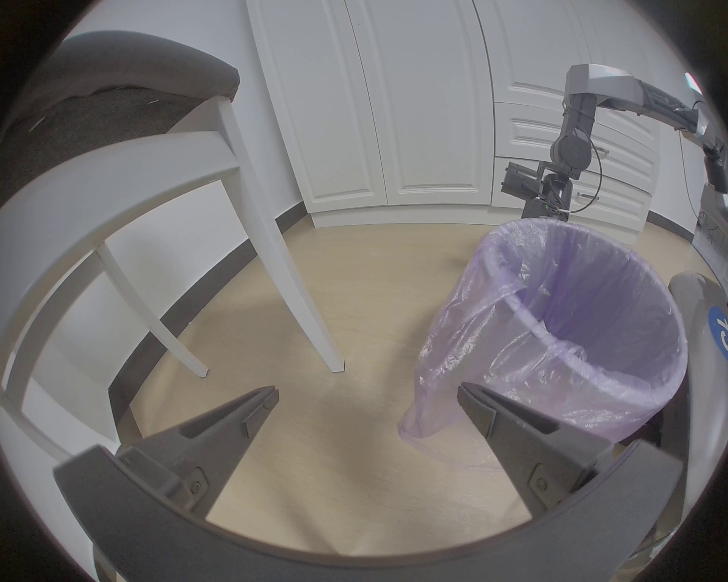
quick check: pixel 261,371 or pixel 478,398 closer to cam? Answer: pixel 478,398
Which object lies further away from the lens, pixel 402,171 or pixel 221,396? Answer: pixel 402,171
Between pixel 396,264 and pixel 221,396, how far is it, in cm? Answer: 56.5
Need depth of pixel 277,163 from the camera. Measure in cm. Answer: 87.6
